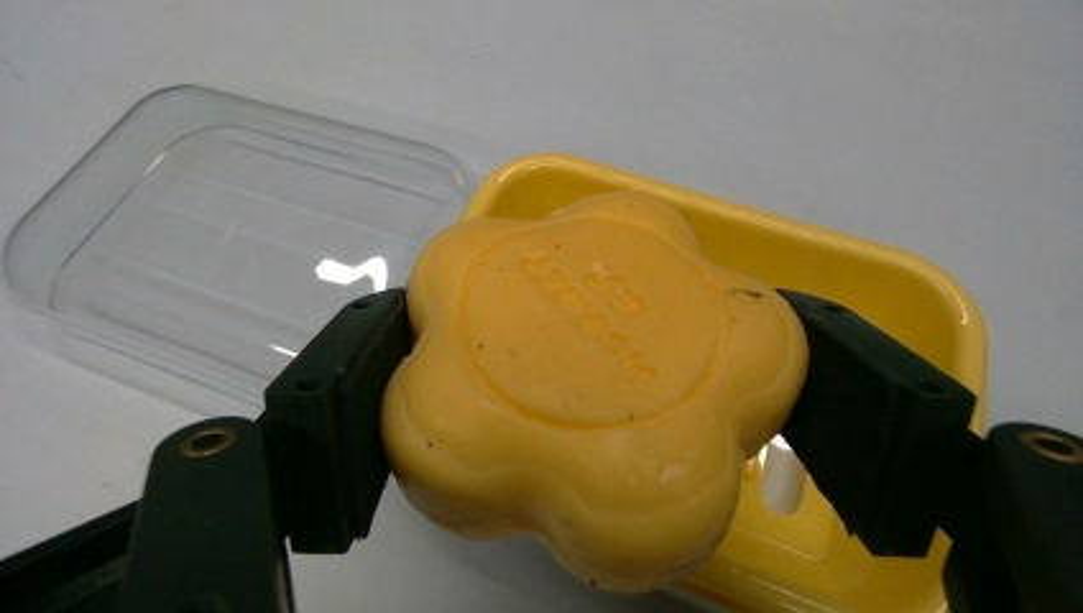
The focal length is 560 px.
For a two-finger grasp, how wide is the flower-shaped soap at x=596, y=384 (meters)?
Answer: 0.053 meters
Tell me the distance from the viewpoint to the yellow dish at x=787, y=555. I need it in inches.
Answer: 5.2 inches
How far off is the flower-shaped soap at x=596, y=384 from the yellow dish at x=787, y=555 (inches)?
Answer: 3.7 inches
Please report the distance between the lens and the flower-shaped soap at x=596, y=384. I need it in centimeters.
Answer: 6.8 centimeters
